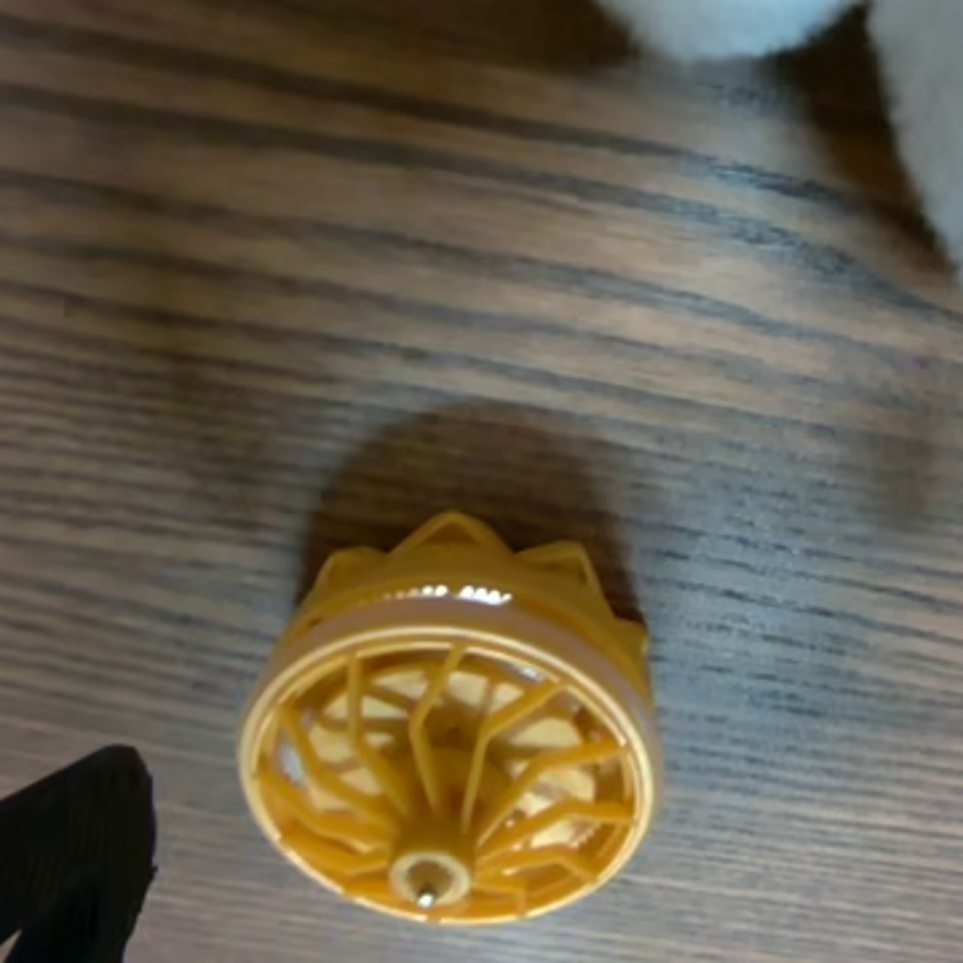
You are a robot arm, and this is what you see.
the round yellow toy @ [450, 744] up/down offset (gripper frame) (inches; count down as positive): -0.1
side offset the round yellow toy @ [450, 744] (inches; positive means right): -0.5
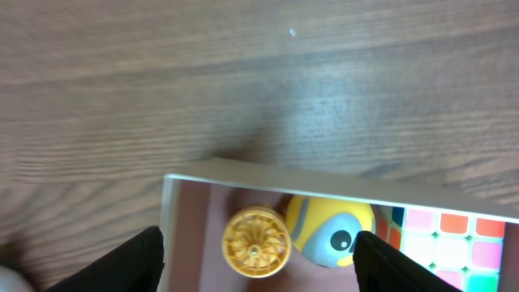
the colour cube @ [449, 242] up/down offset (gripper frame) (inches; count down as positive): +1.7
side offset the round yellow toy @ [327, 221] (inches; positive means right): +1.6
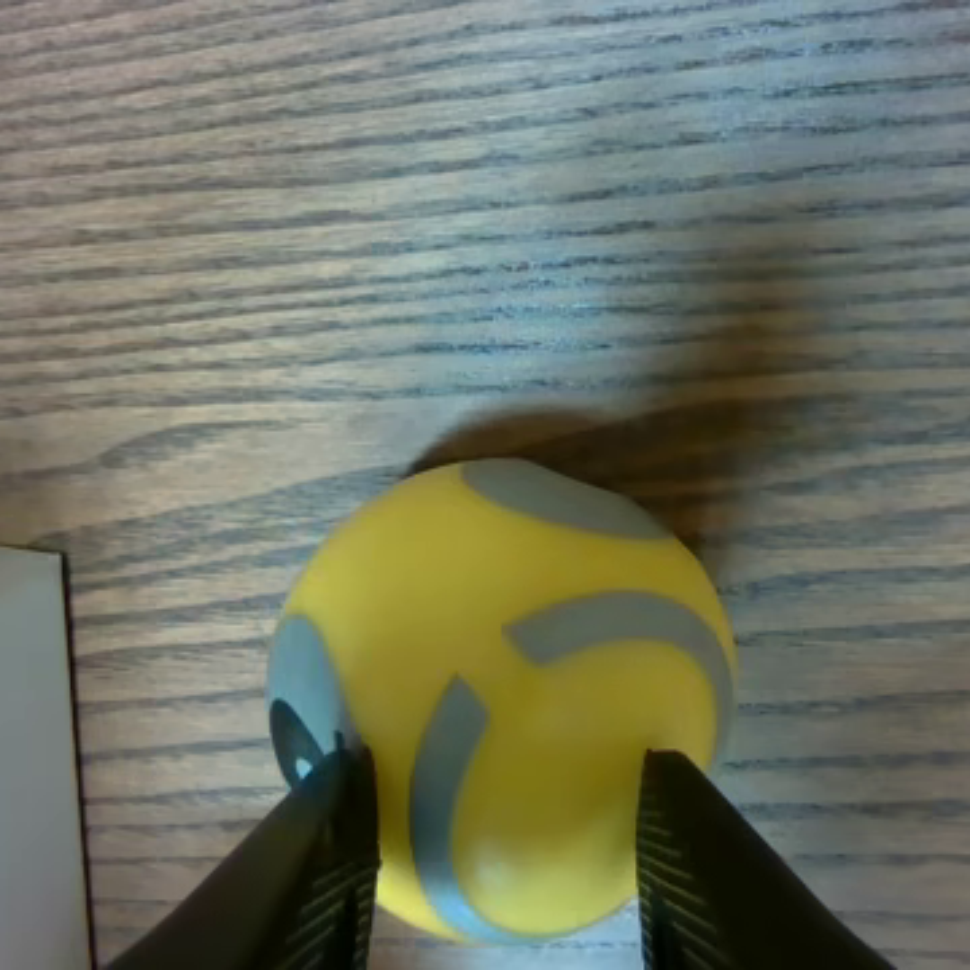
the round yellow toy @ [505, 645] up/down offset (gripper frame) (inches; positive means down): -0.6
